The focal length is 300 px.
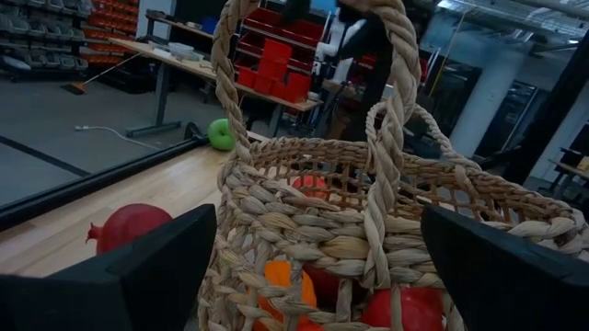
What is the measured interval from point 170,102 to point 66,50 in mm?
1394

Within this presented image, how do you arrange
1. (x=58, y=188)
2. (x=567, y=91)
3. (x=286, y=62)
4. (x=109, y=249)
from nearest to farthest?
(x=109, y=249), (x=58, y=188), (x=567, y=91), (x=286, y=62)

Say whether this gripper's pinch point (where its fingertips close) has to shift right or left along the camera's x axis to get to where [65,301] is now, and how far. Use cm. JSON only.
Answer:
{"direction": "left", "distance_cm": 4.5}

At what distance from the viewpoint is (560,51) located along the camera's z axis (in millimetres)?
4588

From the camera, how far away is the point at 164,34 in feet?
16.295

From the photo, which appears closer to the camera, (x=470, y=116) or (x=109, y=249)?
(x=109, y=249)

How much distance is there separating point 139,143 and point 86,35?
2434mm

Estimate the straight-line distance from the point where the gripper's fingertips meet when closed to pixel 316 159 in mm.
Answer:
256

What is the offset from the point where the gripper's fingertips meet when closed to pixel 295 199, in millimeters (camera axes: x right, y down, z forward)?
(-11, -2, 47)

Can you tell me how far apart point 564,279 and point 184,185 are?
55.2cm

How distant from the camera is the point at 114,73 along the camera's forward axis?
4.108 metres

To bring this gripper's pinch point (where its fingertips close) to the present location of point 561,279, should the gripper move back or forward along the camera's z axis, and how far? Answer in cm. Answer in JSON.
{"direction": "back", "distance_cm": 5.2}

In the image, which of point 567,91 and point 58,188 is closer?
point 58,188

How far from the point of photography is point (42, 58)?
3.508 m

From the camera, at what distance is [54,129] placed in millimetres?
2526

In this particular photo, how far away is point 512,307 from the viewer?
0.227 ft

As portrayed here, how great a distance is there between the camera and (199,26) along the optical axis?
488.2 cm

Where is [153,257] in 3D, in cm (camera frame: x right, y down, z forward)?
(-3.3, 2.0, 6.7)

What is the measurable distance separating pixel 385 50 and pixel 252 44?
4.715 meters

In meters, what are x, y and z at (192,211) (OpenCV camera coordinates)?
(-0.034, 0.014, 0.099)

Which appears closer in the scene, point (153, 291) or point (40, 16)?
point (153, 291)

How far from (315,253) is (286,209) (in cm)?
3.0

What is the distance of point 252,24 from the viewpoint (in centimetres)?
452.2

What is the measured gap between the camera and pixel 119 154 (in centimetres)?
246.0

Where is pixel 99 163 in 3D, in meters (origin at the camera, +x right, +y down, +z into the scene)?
(-1.489, -0.039, 2.235)

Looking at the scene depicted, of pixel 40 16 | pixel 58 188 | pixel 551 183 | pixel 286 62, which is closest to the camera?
pixel 58 188

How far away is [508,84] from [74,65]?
20.887 feet
